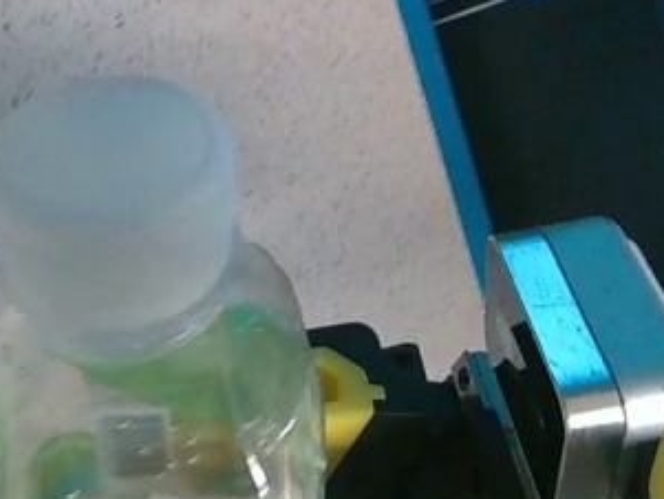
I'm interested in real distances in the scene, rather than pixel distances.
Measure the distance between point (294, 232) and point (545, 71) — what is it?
29.9 cm

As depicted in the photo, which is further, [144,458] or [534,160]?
[534,160]

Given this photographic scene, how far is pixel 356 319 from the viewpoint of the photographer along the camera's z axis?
566 mm

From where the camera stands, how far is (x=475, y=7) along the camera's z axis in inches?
28.61

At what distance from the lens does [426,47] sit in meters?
0.728

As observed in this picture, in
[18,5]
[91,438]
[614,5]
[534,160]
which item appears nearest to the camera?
[91,438]

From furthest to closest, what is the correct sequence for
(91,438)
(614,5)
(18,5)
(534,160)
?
(534,160), (614,5), (18,5), (91,438)

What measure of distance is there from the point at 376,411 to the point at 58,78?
0.268m

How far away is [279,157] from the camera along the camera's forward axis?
1.738 ft

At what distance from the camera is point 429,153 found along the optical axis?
0.686 metres

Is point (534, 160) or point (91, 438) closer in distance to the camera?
point (91, 438)

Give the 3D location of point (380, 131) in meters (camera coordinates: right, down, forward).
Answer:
(0.034, -0.087, 0.632)

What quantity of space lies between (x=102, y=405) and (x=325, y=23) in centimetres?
50.5

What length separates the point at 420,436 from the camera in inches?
8.33

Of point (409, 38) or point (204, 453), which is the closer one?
point (204, 453)

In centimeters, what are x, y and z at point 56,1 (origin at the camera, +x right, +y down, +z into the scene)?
(-13.7, -12.3, 40.4)

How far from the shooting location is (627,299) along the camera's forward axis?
6.17 inches

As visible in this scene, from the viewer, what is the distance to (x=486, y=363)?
0.215 m

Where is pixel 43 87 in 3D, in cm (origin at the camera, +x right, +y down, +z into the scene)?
(-13.7, -7.6, 39.0)

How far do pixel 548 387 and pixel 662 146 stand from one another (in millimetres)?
576

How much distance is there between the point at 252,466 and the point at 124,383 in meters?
0.023

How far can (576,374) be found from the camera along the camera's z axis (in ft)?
0.491

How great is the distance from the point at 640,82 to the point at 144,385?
624 mm
